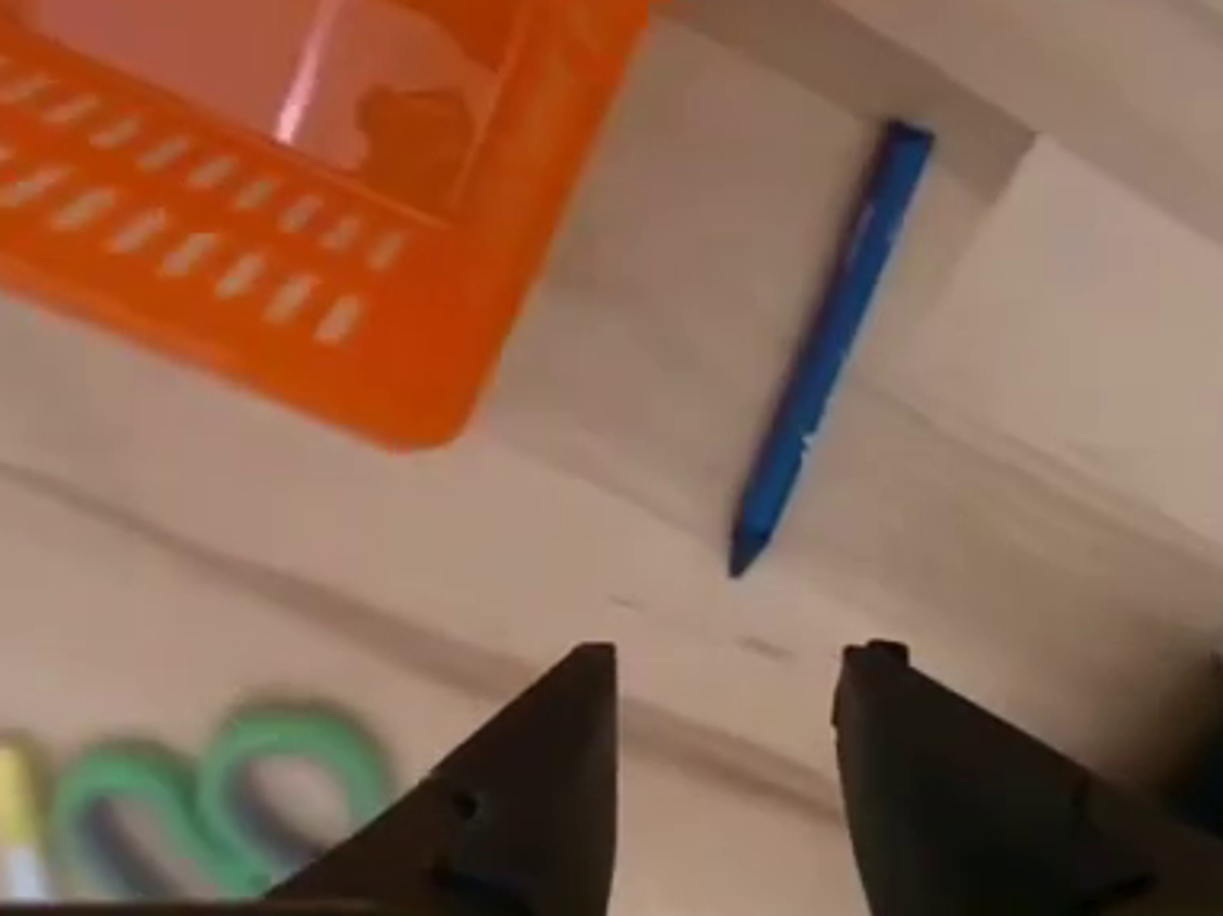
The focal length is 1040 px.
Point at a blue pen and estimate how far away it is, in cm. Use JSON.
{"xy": [908, 145], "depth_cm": 16.8}
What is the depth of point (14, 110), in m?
0.148
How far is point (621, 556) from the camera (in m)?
0.204
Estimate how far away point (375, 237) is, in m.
0.163
